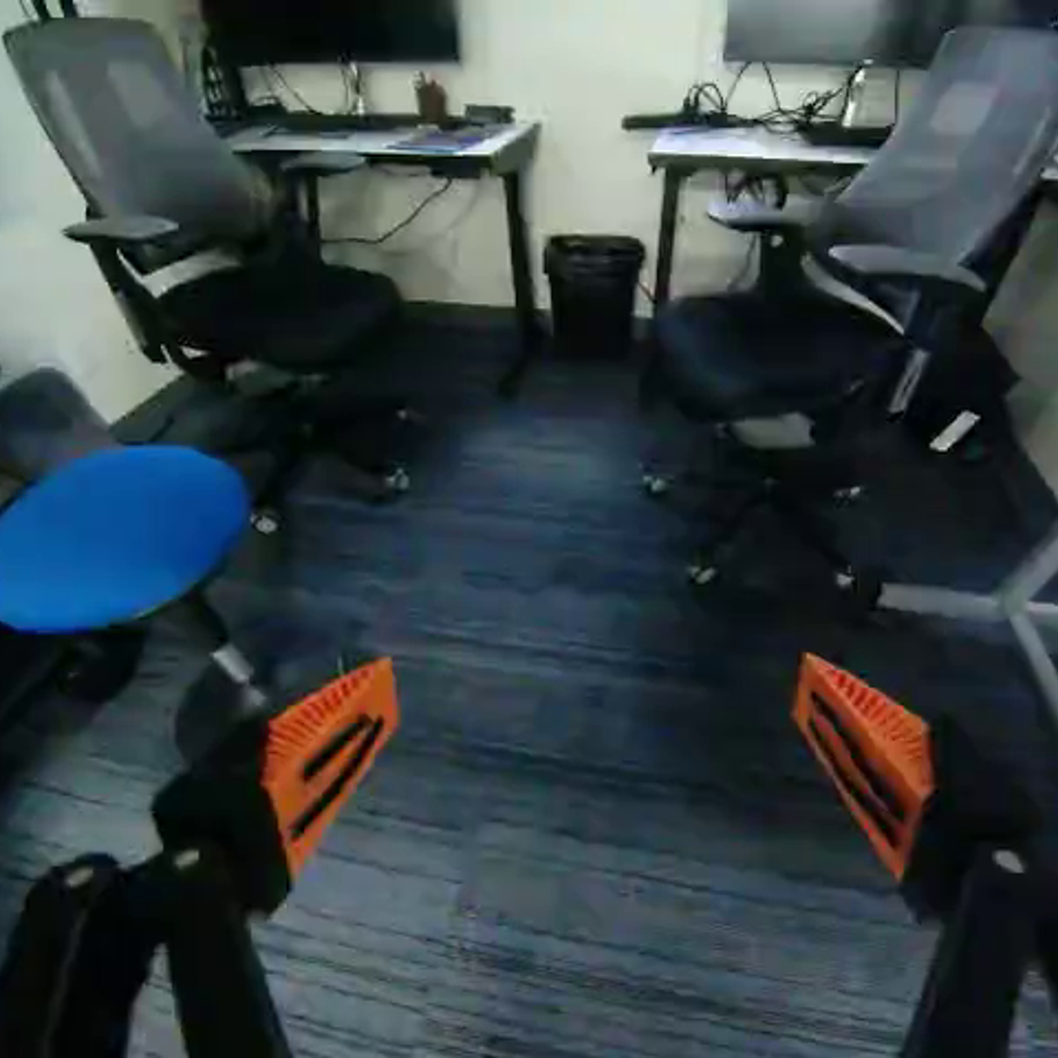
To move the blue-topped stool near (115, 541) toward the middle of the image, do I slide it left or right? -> right
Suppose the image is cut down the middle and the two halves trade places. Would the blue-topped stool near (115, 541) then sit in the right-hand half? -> yes
